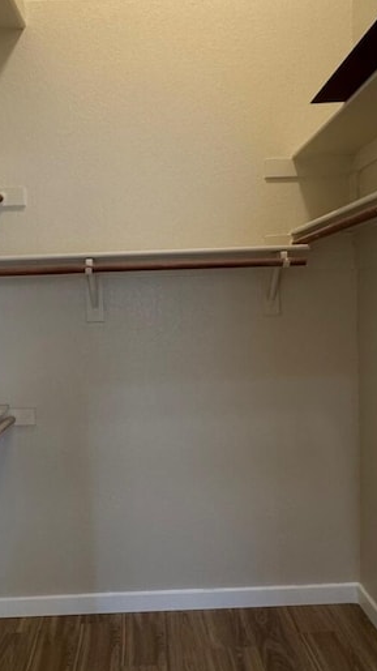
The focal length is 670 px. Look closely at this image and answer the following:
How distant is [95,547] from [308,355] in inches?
43.9

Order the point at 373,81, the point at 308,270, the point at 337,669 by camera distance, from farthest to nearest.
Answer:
1. the point at 308,270
2. the point at 337,669
3. the point at 373,81

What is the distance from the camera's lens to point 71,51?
96.7 inches

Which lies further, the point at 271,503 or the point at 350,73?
the point at 271,503

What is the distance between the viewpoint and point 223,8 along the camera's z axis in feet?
8.17

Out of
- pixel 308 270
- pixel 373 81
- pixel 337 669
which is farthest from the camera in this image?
pixel 308 270

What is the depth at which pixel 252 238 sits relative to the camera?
8.44 ft

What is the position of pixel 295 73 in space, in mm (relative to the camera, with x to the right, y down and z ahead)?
(394, -973, 2529)

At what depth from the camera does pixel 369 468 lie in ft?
8.28

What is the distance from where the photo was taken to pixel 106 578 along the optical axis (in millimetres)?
2601

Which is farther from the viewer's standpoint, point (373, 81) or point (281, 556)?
point (281, 556)

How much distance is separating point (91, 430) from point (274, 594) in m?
0.97

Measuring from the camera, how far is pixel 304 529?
2.64 m

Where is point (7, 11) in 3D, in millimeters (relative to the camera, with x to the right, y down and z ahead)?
(-627, -1115, 2283)

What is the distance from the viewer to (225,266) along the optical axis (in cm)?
239

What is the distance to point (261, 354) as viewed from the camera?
2582 mm

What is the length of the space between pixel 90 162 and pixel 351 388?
4.32 ft

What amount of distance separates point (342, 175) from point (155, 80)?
30.9 inches

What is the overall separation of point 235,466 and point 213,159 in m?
1.18

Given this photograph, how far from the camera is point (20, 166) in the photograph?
2.48 m

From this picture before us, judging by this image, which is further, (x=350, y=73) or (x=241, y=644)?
(x=241, y=644)

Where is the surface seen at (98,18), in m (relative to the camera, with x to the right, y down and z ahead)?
(-0.33, -1.16, 2.46)

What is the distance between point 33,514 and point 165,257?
112 cm
